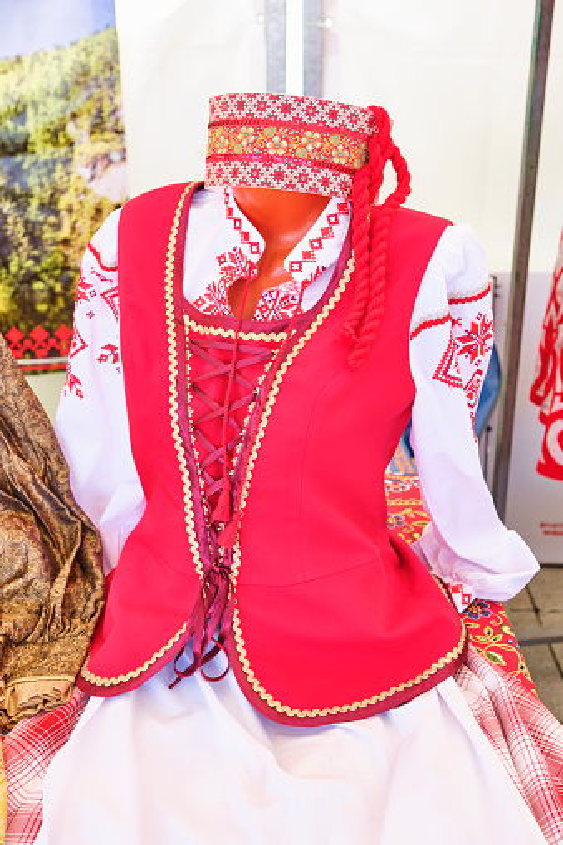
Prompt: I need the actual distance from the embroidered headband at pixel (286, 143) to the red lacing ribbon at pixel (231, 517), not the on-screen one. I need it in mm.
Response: 386 mm

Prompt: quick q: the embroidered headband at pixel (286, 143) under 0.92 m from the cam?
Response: no

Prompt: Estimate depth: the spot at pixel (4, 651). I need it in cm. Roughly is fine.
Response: 134 cm

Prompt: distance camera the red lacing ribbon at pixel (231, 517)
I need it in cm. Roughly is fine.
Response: 127 cm

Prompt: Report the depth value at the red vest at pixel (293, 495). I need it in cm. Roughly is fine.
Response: 127 cm

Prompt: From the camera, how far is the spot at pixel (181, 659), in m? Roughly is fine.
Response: 1.29 m

